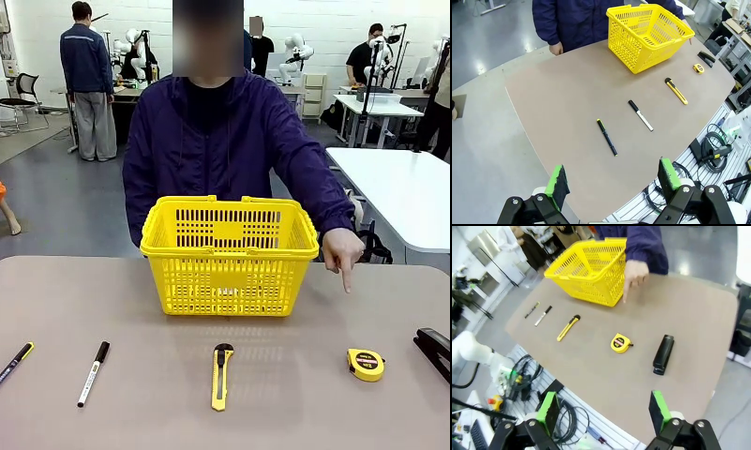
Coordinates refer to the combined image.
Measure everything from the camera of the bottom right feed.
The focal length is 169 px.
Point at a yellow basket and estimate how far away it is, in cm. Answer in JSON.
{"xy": [588, 270], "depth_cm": 85.2}
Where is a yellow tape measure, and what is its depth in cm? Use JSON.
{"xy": [619, 343], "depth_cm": 55.4}
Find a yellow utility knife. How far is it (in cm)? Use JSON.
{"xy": [568, 326], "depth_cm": 72.0}
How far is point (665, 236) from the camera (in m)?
2.368
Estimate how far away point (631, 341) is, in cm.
56.5
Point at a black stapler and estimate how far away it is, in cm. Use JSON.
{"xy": [663, 354], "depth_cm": 44.7}
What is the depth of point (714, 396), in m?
1.072
